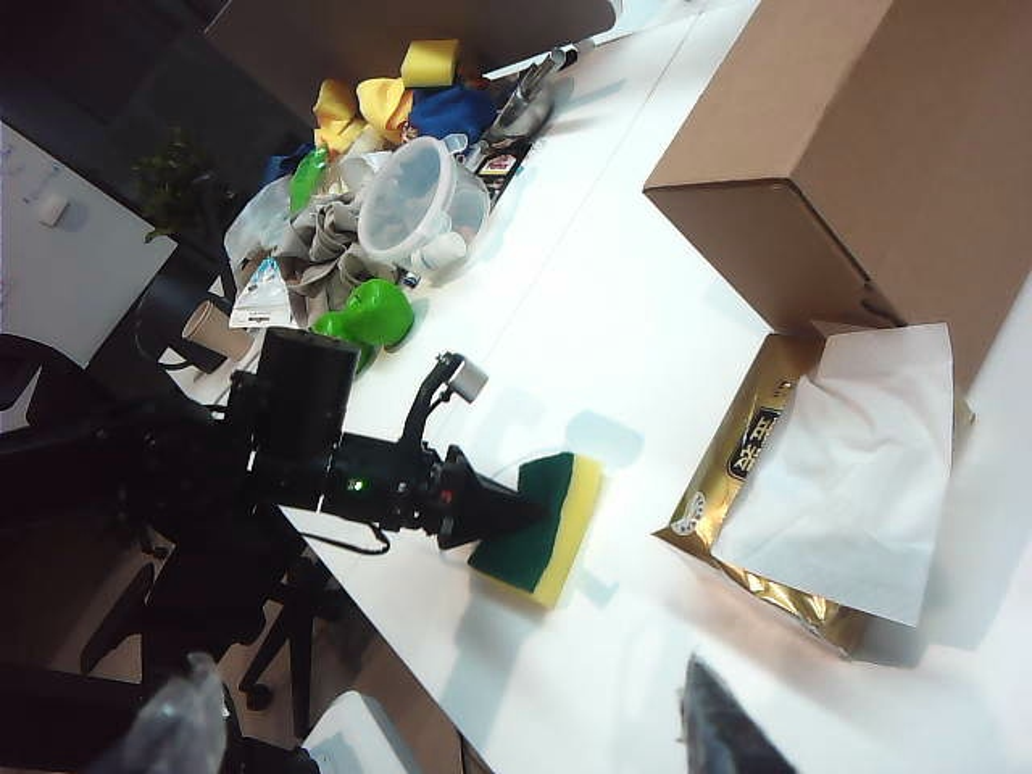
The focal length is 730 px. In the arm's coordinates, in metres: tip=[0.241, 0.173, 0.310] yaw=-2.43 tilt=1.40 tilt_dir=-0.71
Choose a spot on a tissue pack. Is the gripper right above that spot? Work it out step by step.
Tissue pack: at (824, 482)
Where the gripper would land: below the picture
Error right in the picture ≈ -0.005 m
Error up in the picture ≈ 0.168 m
Picture right, in the arm's axes = (cos(yaw), sin(yaw)) = (cos(-2.43), sin(-2.43)) = (-0.757, -0.653)
Picture up, in the arm's axes = (-sin(yaw), cos(yaw)) = (0.653, -0.757)
Move = error right × picture right + error up × picture up = -0.005 × (-0.757, -0.653) + 0.168 × (0.653, -0.757) = (0.113, -0.124) m
New position = tip + move = (0.241, 0.173) + (0.113, -0.124) = (0.354, 0.049) m
Distance to move = √(0.113² + (-0.124)²) = 0.168 m
Lined up (within 0.02 m)? 0.168 ≥ 0.02, so no
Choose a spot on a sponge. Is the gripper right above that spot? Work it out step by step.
Sponge: at (545, 523)
Where the gripper would land: below the picture
Error right in the picture ≈ -0.205 m
Error up in the picture ≈ 0.256 m
Picture right, in the arm's axes = (cos(yaw), sin(yaw)) = (cos(-2.43), sin(-2.43)) = (-0.757, -0.653)
Picture up, in the arm's axes = (-sin(yaw), cos(yaw)) = (0.653, -0.757)
Move = error right × picture right + error up × picture up = -0.205 × (-0.757, -0.653) + 0.256 × (0.653, -0.757) = (0.322, -0.060) m
New position = tip + move = (0.241, 0.173) + (0.322, -0.060) = (0.563, 0.113) m
Distance to move = √(0.322² + (-0.060)²) = 0.328 m
Lined up (within 0.02 m)? 0.328 ≥ 0.02, so no
